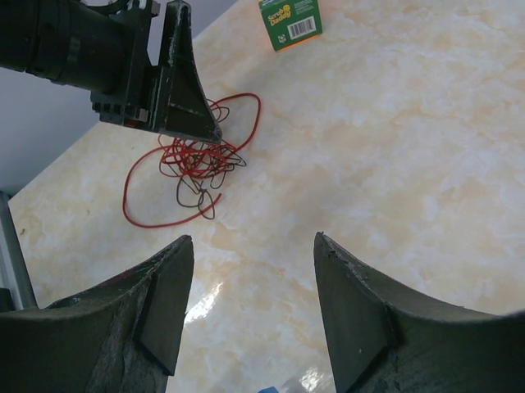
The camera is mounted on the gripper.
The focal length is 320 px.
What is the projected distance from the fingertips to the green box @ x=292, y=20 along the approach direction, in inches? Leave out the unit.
14.5

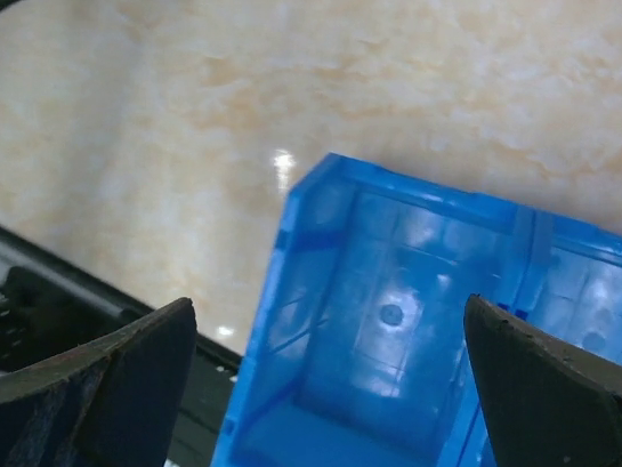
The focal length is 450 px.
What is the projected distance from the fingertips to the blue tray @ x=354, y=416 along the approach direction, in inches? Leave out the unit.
2.2

